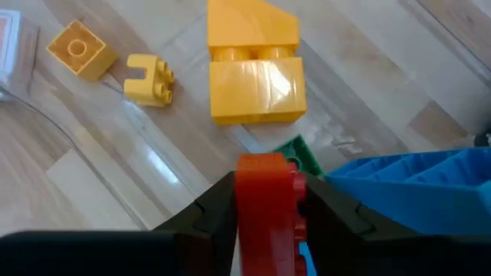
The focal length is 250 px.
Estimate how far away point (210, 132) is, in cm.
19.8
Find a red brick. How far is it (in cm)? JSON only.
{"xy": [264, 184], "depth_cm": 8.4}
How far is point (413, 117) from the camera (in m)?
0.202
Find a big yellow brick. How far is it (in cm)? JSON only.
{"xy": [253, 69], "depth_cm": 16.5}
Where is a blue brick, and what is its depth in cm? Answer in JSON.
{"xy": [415, 184], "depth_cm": 8.9}
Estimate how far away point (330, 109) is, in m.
0.201
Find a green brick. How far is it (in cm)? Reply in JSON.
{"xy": [301, 156], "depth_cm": 17.1}
